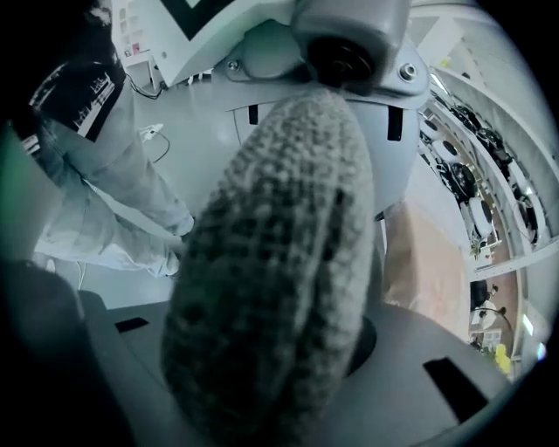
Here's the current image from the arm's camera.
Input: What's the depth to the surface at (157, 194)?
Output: around 47.2 centimetres
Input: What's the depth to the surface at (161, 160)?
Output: around 88.4 centimetres
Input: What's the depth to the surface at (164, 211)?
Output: around 55.5 centimetres
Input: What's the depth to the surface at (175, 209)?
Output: around 61.9 centimetres
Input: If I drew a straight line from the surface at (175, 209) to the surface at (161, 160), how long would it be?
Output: around 73.1 centimetres
